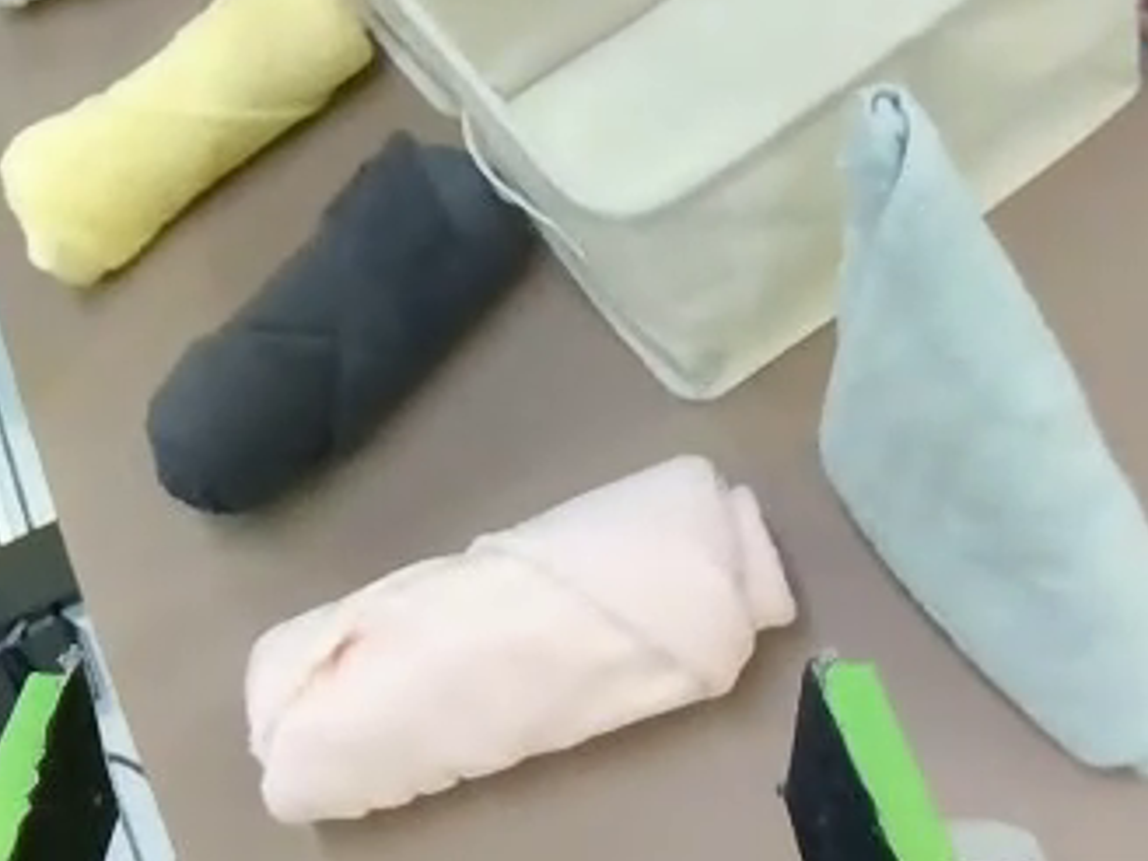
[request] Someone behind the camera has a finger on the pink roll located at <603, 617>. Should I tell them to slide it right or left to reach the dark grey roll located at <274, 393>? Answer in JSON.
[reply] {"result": "left"}
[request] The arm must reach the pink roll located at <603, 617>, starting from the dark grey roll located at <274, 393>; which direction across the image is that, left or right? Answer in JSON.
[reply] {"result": "right"}
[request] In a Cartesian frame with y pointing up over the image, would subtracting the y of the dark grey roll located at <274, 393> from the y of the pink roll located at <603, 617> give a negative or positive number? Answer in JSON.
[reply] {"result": "negative"}
